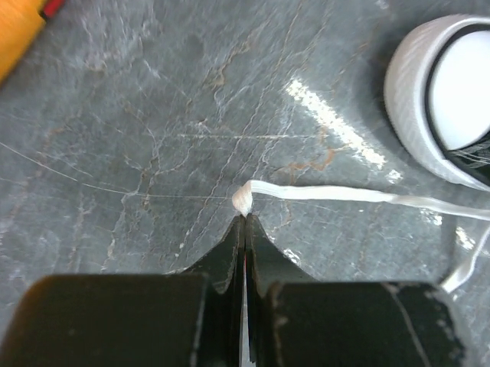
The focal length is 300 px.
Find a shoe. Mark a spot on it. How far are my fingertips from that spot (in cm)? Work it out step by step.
Where the fingertips would meet: at (246, 221), depth ≈ 14.9 cm
Shoe: at (438, 74), depth ≈ 14.8 cm
Ahead = object depth − fingertip depth = 14.8 − 14.9 = -0.1 cm
Right of the fingertips ≈ 9.6 cm
Down from the fingertips ≈ -7.3 cm
Straight-line distance = √(ahead² + right² + down²) = √((-0.1)² + 9.6² + (-7.3)²) = 12.1 cm
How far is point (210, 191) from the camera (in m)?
0.19
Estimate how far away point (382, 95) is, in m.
0.19
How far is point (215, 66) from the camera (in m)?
0.17
